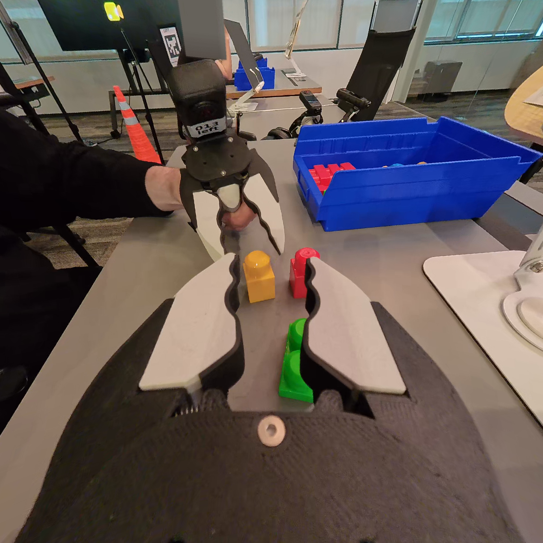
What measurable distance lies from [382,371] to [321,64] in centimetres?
545.2

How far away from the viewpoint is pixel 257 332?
0.245 meters

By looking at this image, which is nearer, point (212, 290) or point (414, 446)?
point (414, 446)

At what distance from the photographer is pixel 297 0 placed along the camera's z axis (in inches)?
140.93

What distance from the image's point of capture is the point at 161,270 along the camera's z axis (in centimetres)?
31.6

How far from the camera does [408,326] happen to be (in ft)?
0.802

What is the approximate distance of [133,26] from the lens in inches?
105.46

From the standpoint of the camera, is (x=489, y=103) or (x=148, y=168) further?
(x=489, y=103)

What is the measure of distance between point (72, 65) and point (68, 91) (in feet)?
1.395

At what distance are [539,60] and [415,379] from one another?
702.5cm

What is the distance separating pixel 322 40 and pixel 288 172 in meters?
5.118

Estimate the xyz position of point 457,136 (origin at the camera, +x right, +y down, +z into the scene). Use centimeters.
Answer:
(33.8, -24.5, 41.4)

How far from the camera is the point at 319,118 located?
0.849 metres

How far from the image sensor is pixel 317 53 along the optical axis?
3.920 meters

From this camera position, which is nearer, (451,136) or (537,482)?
(537,482)

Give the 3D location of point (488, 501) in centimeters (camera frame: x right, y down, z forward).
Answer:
(4.2, 4.4, 4.4)

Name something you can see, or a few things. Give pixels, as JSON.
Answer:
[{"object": "green block", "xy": [293, 361]}]

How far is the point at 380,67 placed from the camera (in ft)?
3.424
